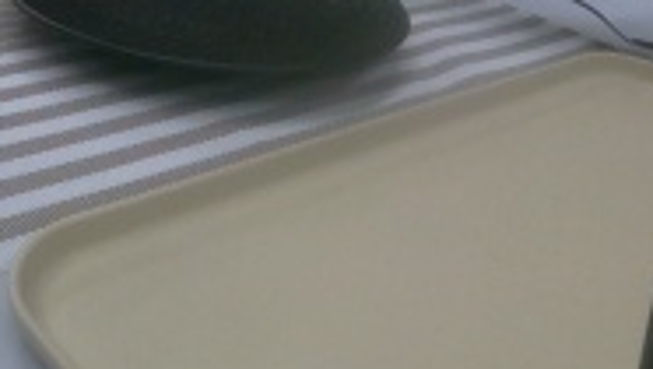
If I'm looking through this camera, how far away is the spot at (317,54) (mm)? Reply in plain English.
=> The estimated depth of the spot at (317,54) from the camera is 388 mm.
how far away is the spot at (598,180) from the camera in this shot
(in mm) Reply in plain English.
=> Relative to the camera, the spot at (598,180) sits at a depth of 343 mm.
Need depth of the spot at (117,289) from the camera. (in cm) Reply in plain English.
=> The distance between the lens and the spot at (117,289) is 21.9 cm.
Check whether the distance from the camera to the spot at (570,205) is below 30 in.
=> yep
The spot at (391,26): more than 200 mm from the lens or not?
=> yep
